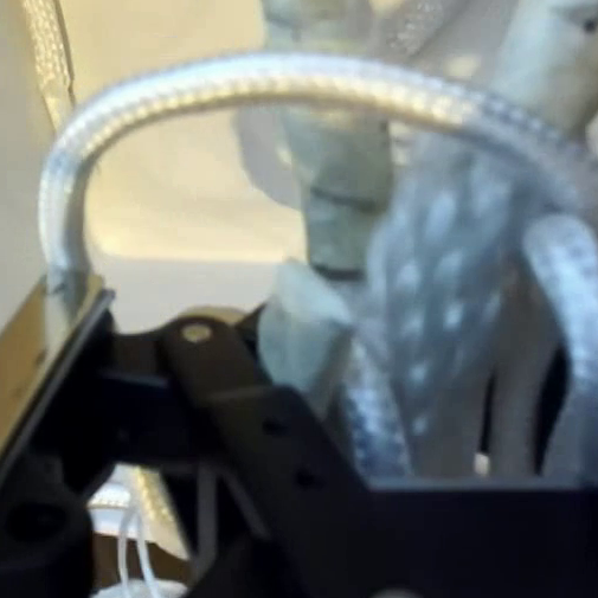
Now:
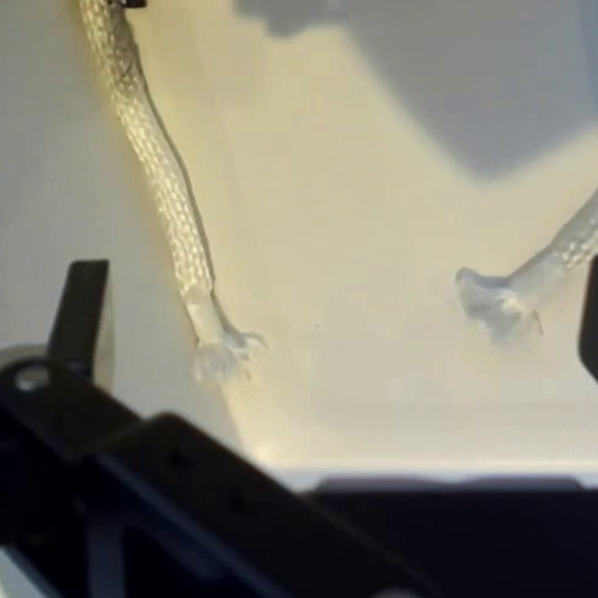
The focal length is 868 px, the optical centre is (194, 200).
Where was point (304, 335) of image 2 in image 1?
[148, 134]
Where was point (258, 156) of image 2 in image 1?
out of view
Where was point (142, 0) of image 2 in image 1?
out of view
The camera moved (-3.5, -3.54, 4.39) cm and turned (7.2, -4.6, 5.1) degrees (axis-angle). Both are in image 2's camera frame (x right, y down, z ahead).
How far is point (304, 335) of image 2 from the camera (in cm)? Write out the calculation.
Match in image 1: (148, 134)
Lens distortion: small
With the camera's turn undone = (148, 134) rotated by (-7.2, 4.6, -5.1) degrees = (217, 244)
Shift in y = 244 - 335 = -91 px
Pixels from centre = 244 - 200 = 44 px
Depth = (focal length * move down - pixels from centre * move ahead) / shift = (868 * (-3.54) - 44 * 4.39) / (-91) = (-3072.72 - 193.16) / (-91) = -3265.88 / (-91) = 35.9 cm
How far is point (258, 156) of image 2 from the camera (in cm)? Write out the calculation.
Match in image 1: out of view, so can't triangulate
Depth ≈ 33.3 cm
